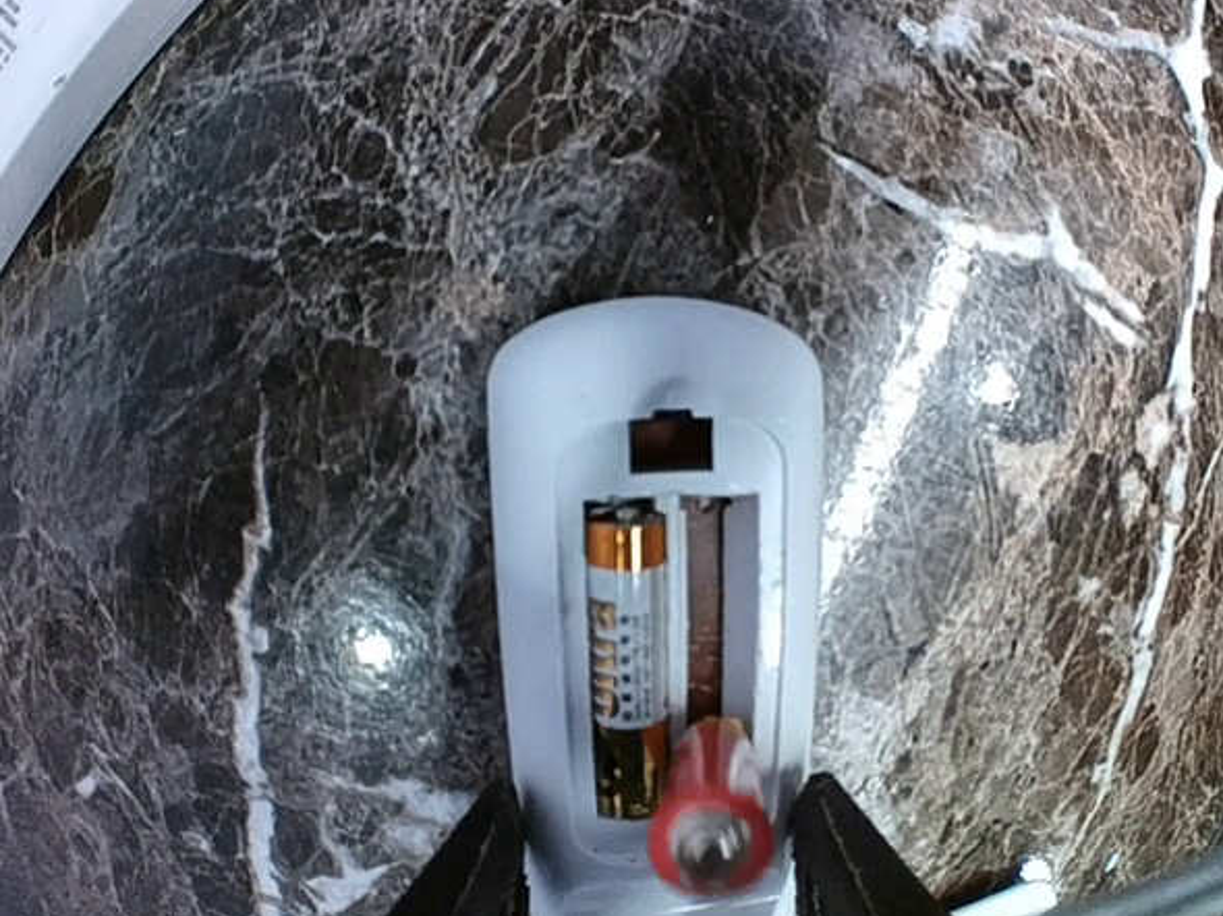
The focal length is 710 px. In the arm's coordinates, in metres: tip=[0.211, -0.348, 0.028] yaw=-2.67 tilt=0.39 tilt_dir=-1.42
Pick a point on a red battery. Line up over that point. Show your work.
Red battery: at (712, 834)
Where the gripper would land: (662, 811)
Gap right in the picture: about 0.005 m
Gap up in the picture: about 0.003 m
Picture right, in the arm's axes = (cos(yaw), sin(yaw)) = (cos(-2.67), sin(-2.67)) = (-0.891, -0.454)
Picture up, in the arm's axes = (-sin(yaw), cos(yaw)) = (0.454, -0.891)
Move = gap right * picture right + gap up * picture up = 0.005 * (-0.891, -0.454) + 0.003 * (0.454, -0.891) = (-0.003, -0.005) m
Target = tip + move = (0.211, -0.348) + (-0.003, -0.005) = (0.208, -0.353) m
Length of the move = sqrt((-0.003)^2 + (-0.005)^2) = 0.006 m
Lined up to begin with (within 0.02 m)? 0.006 < 0.02, so yes
